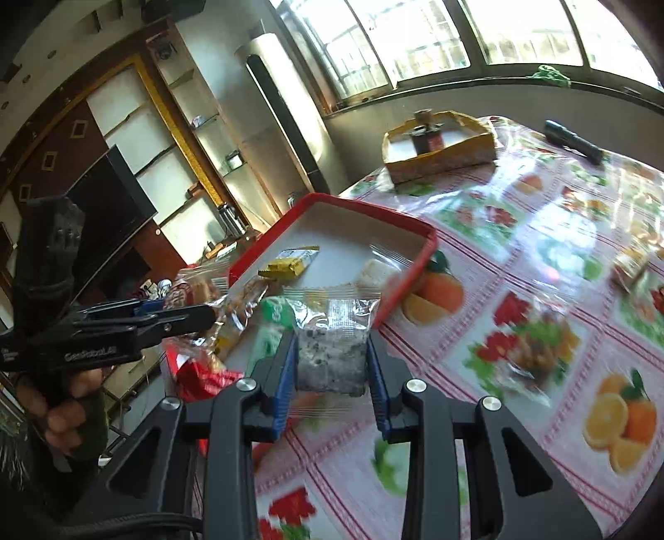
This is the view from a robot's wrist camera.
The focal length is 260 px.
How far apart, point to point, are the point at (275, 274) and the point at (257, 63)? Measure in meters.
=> approximately 1.905 meters
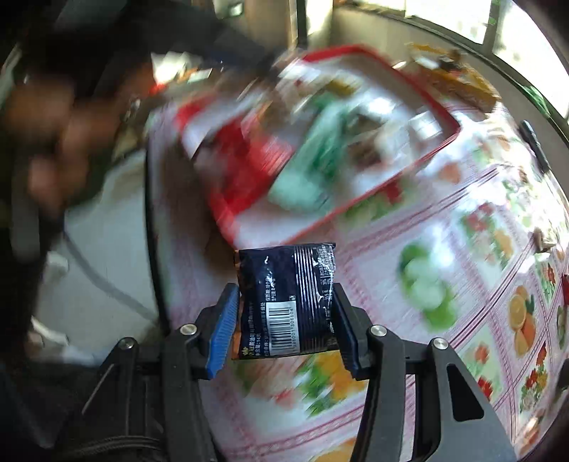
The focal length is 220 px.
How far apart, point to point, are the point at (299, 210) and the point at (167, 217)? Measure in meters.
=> approximately 0.126 meters
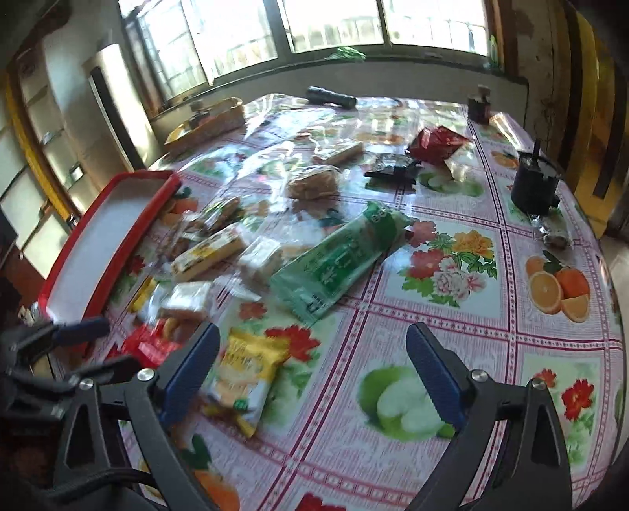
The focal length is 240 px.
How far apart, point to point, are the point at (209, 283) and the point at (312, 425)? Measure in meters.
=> approximately 0.145 meters
